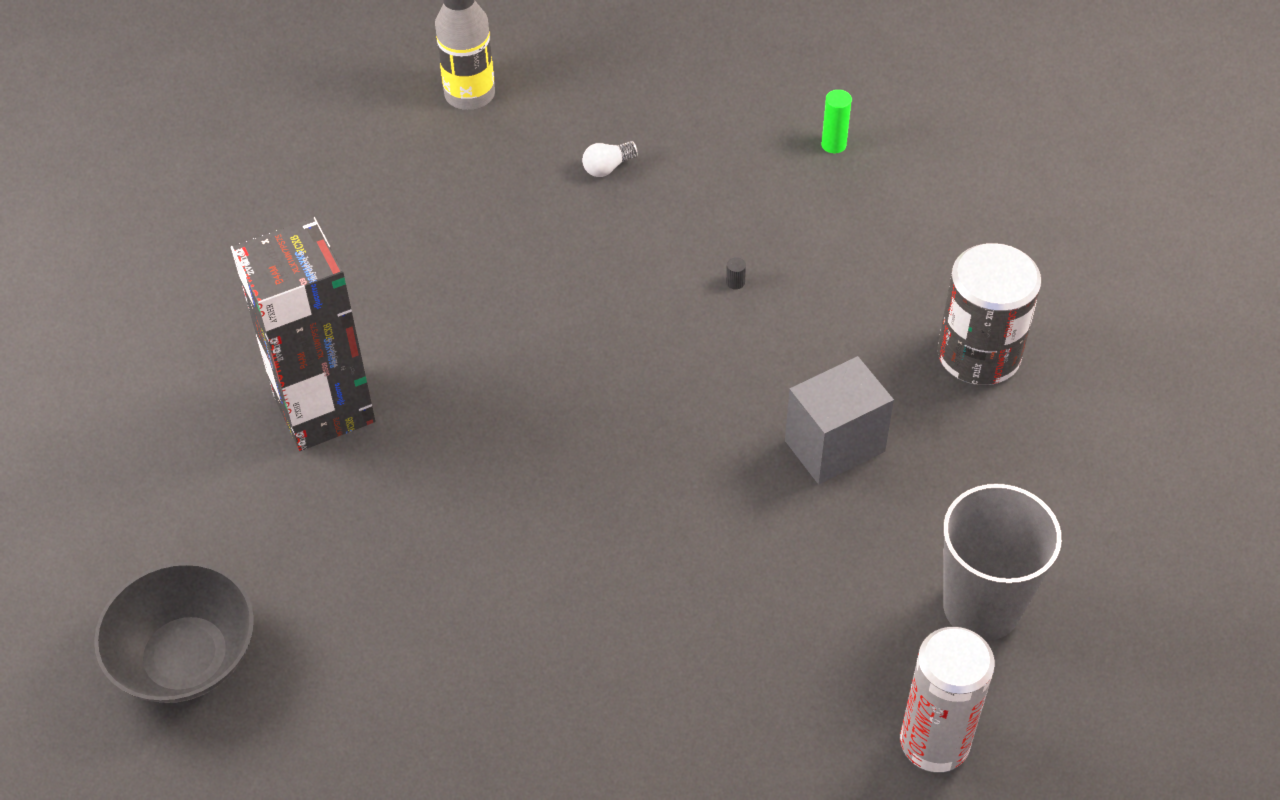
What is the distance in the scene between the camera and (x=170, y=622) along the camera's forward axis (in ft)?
4.742

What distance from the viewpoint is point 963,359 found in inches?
61.48

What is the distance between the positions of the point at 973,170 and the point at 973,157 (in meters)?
0.017

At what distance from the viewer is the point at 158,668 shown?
1.421 meters

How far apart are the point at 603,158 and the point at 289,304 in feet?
1.373

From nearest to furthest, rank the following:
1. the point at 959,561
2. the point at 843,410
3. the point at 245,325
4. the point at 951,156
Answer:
the point at 959,561
the point at 843,410
the point at 245,325
the point at 951,156

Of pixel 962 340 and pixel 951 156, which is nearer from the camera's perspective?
pixel 962 340

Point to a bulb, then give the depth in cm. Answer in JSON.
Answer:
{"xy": [607, 157], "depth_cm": 171.8}

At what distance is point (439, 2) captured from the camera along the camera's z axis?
1.894m

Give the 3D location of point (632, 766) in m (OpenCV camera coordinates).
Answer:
(-0.006, 0.277, 1.371)

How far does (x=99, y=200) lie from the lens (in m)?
1.729

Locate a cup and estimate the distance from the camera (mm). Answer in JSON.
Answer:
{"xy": [997, 549], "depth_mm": 1438}

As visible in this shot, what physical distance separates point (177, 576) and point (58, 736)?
0.150 m

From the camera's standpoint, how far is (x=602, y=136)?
177.3 cm

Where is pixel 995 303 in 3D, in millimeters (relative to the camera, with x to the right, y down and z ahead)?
(294, -80, 1498)

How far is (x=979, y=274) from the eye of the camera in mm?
1517

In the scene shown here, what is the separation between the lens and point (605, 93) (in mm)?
1810

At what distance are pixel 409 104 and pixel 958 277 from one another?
0.604 meters

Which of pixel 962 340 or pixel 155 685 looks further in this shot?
pixel 962 340
